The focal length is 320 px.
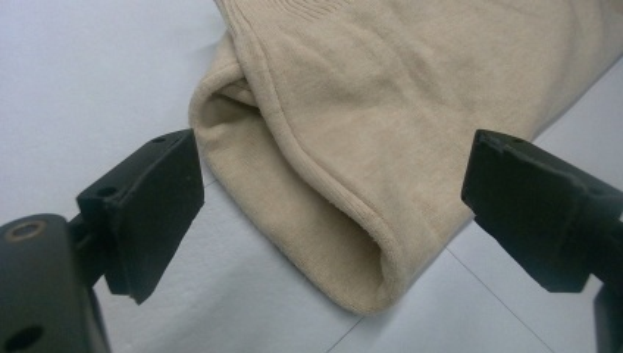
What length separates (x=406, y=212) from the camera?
15.3cm

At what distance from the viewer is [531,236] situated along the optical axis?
0.075 m

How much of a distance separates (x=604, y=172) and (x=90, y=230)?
24.8 centimetres

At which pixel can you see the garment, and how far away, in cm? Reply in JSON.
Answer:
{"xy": [353, 133], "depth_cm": 16.8}

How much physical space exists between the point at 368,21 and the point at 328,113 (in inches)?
2.73

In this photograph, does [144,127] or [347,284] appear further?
[144,127]

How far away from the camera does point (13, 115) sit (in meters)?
0.165

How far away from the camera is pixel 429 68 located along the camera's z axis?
0.626 ft

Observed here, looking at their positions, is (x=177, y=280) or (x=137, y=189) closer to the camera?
(x=137, y=189)

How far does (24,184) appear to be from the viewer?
0.145m

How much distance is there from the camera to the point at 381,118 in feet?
0.581

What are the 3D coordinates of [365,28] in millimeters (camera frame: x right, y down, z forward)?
(32, -88, 188)

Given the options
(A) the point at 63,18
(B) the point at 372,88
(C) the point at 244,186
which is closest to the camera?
(C) the point at 244,186

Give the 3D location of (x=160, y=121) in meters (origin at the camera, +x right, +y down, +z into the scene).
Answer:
(-0.083, -0.030, 0.175)

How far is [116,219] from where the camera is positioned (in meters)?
0.063

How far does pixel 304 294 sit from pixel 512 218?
3.38 inches

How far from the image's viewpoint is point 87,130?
0.545ft

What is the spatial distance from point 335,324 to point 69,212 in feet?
0.414
